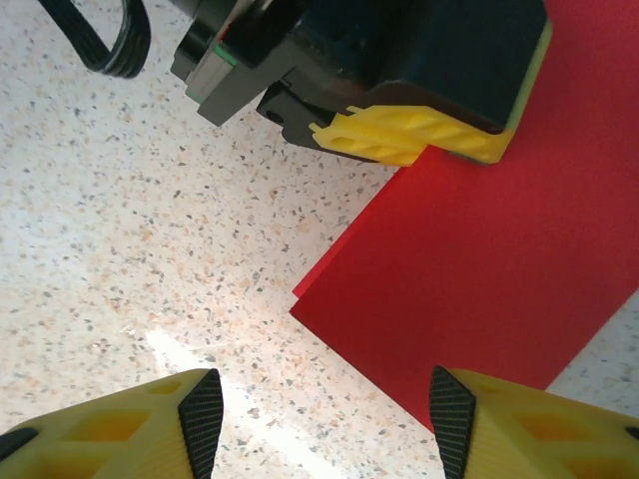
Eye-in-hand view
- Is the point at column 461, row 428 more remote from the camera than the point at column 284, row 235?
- No.
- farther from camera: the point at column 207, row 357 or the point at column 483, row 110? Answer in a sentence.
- The point at column 207, row 357 is more distant.
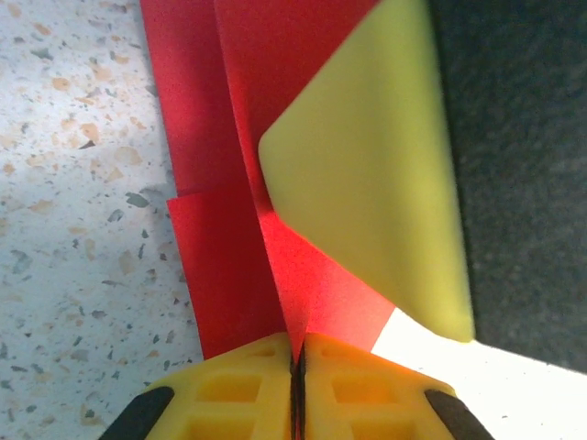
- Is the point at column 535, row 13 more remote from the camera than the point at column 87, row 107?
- No.
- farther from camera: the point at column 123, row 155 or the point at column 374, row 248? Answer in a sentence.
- The point at column 123, row 155 is more distant.
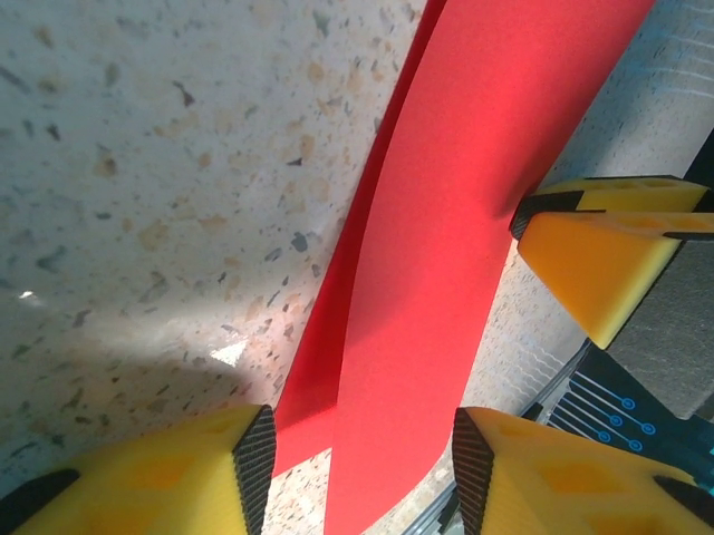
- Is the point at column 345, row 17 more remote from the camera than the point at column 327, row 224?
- No.
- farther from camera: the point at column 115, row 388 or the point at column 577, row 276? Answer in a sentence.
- The point at column 577, row 276 is more distant.
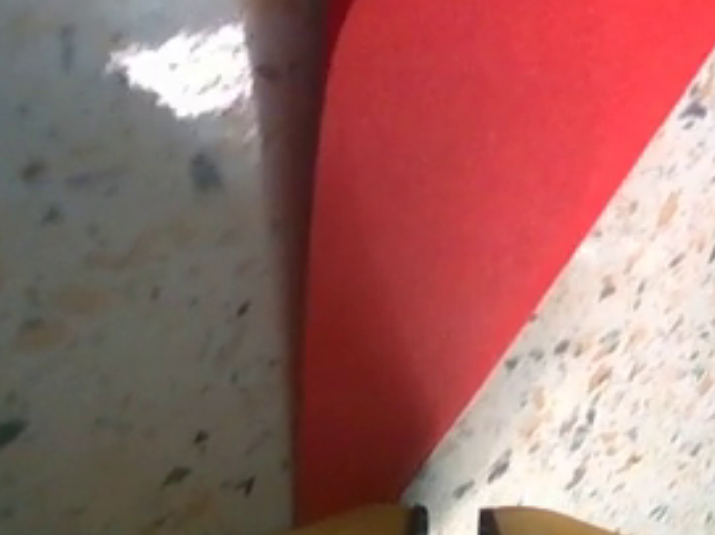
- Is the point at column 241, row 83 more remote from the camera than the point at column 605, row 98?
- No.
